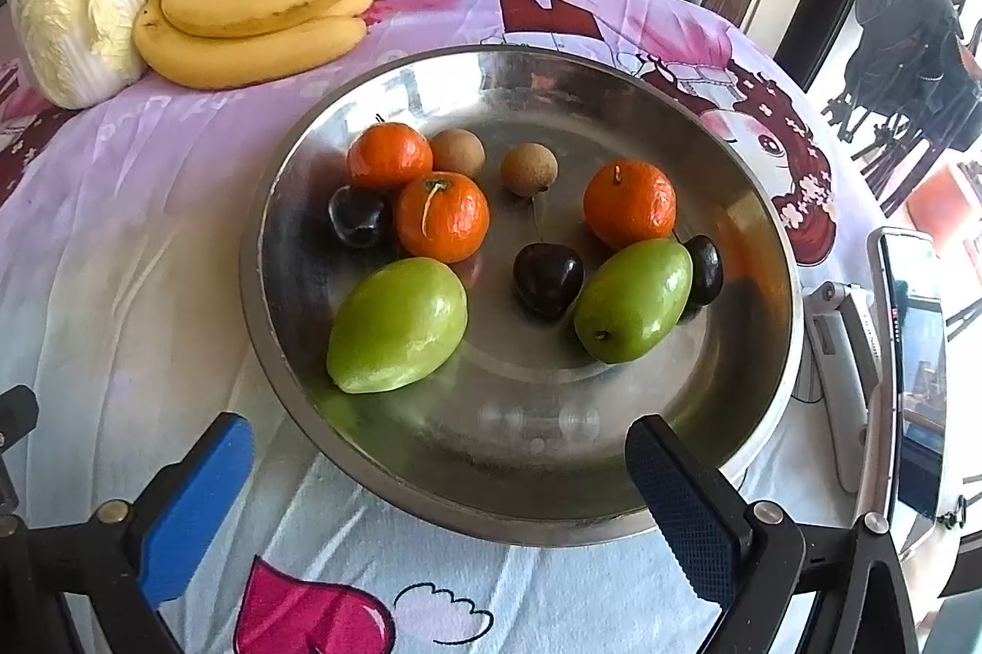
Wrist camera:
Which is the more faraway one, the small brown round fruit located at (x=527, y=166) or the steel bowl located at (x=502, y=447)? The small brown round fruit
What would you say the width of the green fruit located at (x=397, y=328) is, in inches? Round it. 2 in
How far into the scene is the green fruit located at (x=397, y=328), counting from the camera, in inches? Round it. 6 in
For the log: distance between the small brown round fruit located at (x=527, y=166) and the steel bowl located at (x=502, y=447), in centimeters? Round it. 12 cm
